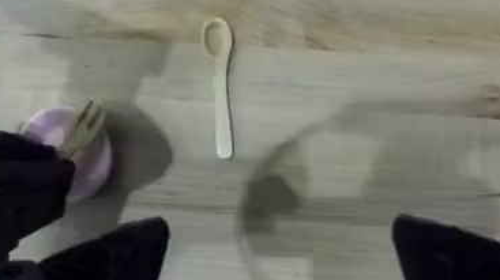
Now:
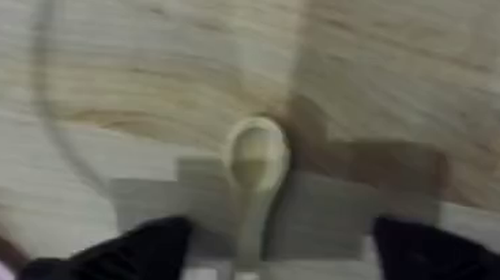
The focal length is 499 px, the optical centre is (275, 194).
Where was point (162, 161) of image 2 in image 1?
[172, 51]
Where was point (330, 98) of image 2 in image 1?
[247, 6]
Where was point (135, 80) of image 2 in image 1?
[158, 13]
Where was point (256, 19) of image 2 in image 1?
out of view
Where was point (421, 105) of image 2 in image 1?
[289, 1]
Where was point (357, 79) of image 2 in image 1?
out of view
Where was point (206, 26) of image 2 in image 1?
out of view
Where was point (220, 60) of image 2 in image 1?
out of view
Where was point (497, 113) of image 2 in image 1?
out of view
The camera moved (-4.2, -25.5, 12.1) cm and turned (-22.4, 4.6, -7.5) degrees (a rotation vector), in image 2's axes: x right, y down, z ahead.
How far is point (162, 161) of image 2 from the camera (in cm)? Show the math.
Match in image 1: (172, 51)
Lens distortion: small
With the camera's turn undone = (172, 51) rotated by (22.4, -4.6, 7.5) degrees = (139, -228)
Parallax in y = -228 - 161 = -389 px
Pixels from centre = -228 - 194 = -422 px
Depth = (focal length * move down - pixels from centre * move ahead) / parallax = (499 * (-25.5) - (-422) * 12.1) / (-389) = (-12724.5 - (-5106.2)) / (-389) = -7618.3 / (-389) = 19.6 cm
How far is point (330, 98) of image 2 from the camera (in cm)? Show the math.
Match in image 1: (247, 6)
Lens distortion: small
With the camera's turn undone = (247, 6) rotated by (22.4, -4.6, 7.5) degrees = (240, -280)
Parallax in y = -280 - 98 = -378 px
Pixels from centre = -280 - 194 = -474 px
Depth = (focal length * move down - pixels from centre * move ahead) / parallax = (499 * (-25.5) - (-474) * 12.1) / (-378) = (-12724.5 - (-5735.4)) / (-378) = -6989.1 / (-378) = 18.5 cm
